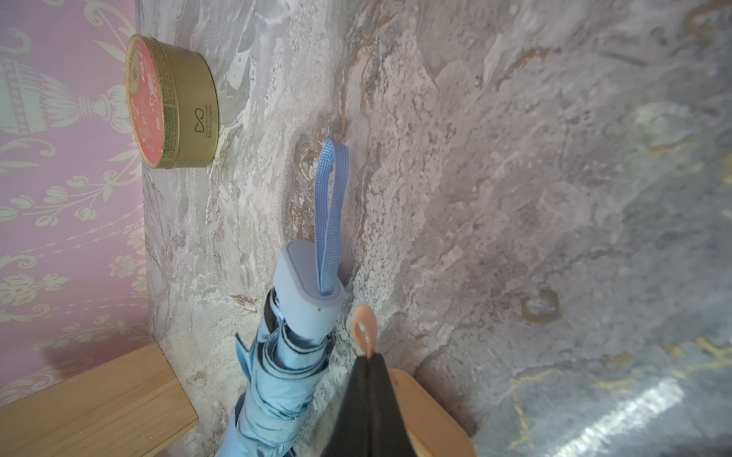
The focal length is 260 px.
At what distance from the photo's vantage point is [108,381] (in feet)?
1.42

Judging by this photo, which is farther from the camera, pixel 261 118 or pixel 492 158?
pixel 261 118

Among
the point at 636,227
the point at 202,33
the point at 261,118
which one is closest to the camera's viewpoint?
the point at 636,227

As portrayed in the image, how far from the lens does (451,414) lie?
0.416 feet

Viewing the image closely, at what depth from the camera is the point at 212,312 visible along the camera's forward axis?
30.5 centimetres

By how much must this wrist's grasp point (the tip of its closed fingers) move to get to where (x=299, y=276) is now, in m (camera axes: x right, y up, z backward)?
(-0.035, 0.025, -0.039)

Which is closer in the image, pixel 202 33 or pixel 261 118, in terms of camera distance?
pixel 261 118

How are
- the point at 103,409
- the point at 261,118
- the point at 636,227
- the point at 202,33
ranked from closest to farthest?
the point at 636,227 < the point at 261,118 < the point at 202,33 < the point at 103,409

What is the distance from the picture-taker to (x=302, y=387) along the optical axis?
14.9cm

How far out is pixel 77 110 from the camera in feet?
1.11

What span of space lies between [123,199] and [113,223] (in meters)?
0.05

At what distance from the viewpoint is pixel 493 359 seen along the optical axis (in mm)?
110

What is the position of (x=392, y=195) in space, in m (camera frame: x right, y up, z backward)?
(0.013, 0.014, -0.128)

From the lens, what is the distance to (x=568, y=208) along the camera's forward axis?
86 mm

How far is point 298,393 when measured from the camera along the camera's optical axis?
15.0 cm

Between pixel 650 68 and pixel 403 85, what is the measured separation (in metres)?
0.08

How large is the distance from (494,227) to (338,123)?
93 millimetres

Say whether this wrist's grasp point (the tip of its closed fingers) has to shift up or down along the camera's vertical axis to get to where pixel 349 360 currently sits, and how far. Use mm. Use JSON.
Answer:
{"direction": "down", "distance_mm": 33}

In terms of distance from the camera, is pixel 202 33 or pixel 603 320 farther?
pixel 202 33

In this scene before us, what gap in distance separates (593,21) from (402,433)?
120 mm

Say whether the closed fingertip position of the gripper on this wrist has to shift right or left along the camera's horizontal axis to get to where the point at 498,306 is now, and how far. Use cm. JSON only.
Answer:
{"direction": "right", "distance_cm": 5.4}

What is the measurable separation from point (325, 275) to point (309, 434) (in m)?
0.17

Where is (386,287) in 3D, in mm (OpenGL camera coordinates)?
(12, -32, -139)

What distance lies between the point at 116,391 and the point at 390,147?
1.953 feet

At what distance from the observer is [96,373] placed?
0.44 m

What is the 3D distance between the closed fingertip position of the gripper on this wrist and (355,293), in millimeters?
61

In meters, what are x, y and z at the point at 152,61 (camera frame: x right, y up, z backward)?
(-0.158, 0.112, -0.189)
